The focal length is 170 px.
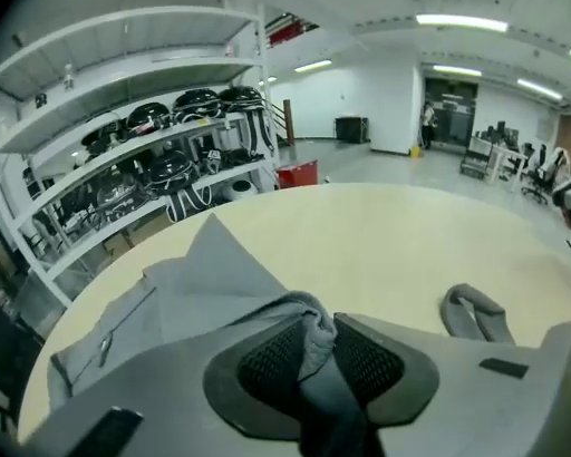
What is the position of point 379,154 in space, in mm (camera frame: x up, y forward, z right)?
(1923, 3631, 2306)

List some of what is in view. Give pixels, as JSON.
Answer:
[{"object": "grey fabric", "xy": [318, 334]}]

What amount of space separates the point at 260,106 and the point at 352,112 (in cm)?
391.8

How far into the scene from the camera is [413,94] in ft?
8.316

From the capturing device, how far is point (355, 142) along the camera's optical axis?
377.8 centimetres

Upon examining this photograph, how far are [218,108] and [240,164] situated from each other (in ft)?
1.496

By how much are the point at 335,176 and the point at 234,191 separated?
1.701 metres

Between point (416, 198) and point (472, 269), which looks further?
point (416, 198)

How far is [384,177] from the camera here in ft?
7.717

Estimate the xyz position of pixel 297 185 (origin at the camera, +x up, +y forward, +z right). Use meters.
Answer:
(0.360, 1.386, 0.092)

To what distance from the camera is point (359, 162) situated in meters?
3.154

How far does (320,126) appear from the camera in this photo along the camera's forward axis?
4580 millimetres

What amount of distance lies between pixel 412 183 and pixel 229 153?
2494 mm

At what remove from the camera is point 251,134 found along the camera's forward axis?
3.938 feet

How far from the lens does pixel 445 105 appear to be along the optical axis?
3.169 m

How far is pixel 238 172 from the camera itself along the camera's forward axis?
4.225ft

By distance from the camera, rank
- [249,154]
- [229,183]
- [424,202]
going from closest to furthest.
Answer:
[424,202] → [249,154] → [229,183]

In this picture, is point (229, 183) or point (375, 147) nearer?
point (229, 183)
